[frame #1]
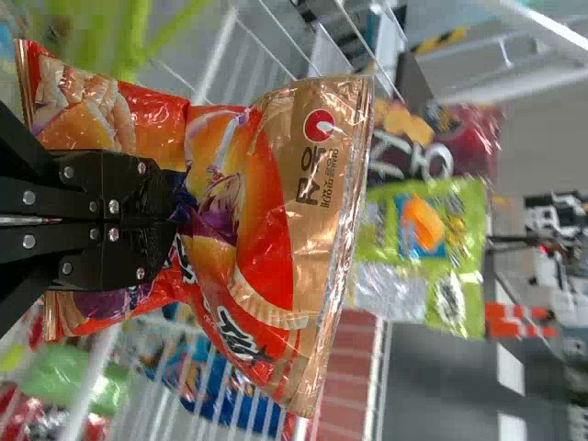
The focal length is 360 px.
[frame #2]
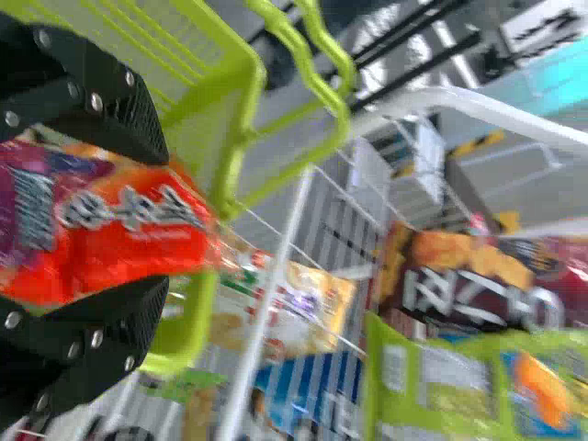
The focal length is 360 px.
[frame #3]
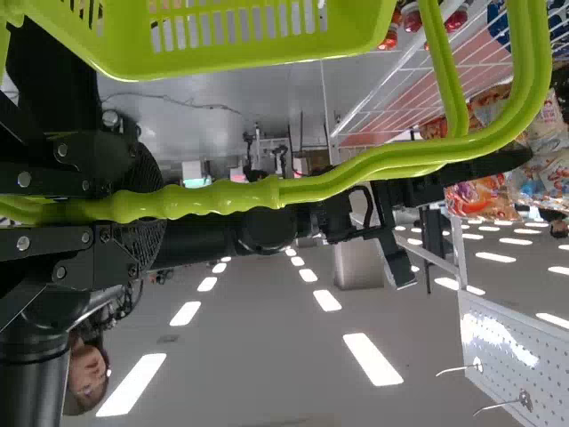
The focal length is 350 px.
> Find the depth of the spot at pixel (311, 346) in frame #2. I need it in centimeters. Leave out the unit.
52
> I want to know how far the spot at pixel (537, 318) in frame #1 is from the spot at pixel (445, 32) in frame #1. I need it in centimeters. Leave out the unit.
357
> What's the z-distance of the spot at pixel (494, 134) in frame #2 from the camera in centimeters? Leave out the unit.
205
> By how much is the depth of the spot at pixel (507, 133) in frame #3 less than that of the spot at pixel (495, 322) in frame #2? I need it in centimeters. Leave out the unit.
23
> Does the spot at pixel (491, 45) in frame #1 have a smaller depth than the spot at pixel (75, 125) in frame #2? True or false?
False
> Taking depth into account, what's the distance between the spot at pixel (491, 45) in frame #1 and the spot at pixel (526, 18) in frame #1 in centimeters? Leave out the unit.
148
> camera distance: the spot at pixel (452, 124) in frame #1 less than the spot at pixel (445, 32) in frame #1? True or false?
True
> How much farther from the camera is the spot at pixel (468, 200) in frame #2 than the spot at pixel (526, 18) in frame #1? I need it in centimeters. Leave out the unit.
102
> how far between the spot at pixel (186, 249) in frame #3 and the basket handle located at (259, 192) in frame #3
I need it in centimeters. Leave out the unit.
29
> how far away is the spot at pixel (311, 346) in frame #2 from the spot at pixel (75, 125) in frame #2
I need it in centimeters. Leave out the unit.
46
